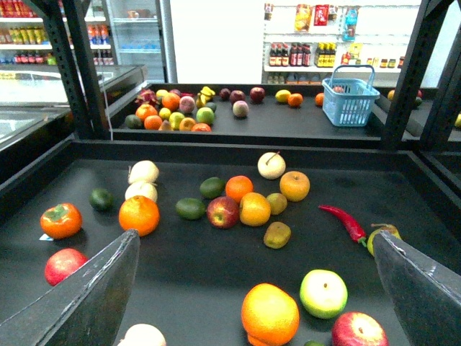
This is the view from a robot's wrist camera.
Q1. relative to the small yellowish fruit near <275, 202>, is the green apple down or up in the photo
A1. down

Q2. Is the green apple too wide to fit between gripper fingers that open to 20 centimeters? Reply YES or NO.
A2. NO.

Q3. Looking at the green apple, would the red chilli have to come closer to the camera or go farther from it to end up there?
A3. closer

